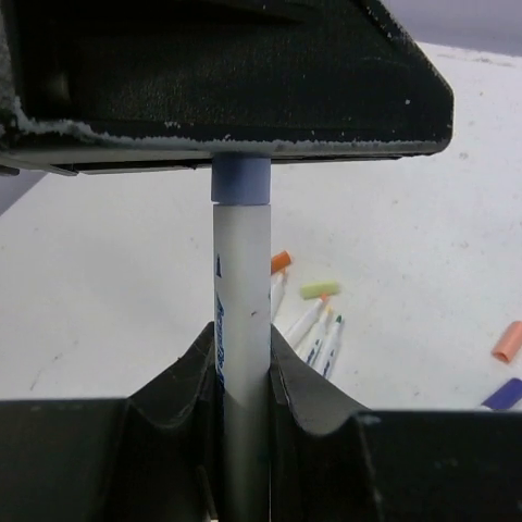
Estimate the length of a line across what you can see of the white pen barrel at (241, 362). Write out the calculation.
Physical span ≈ 1.2 cm
Opposite edges: (216, 362), (269, 362)
Apparent span = 269 − 216 = 53 px
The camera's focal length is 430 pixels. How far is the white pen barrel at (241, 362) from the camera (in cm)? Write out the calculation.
Distance = focal length × physical span ÷ apparent span = 430 × 1.2 ÷ 53 = 9.7 cm
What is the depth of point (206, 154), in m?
0.079
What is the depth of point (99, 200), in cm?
52.7
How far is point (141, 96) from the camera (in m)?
0.064
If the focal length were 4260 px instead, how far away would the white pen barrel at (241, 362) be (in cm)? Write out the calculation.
Distance = focal length × physical span ÷ apparent span = 4260 × 1.2 ÷ 53 = 96.5 cm
